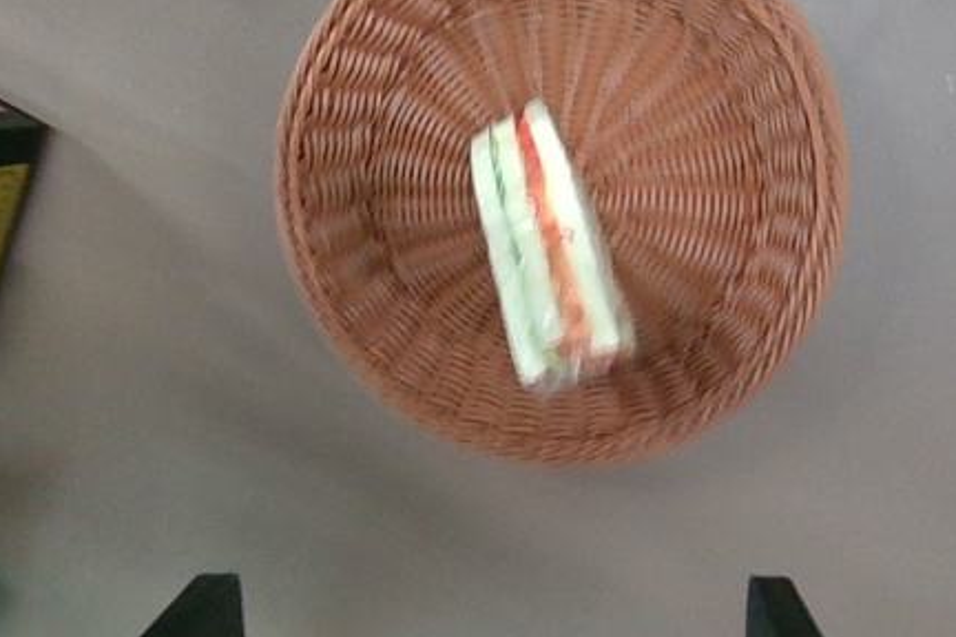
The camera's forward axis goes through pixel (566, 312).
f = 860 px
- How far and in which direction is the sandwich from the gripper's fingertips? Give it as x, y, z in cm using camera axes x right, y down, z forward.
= (0.5, -7.9, 24.2)
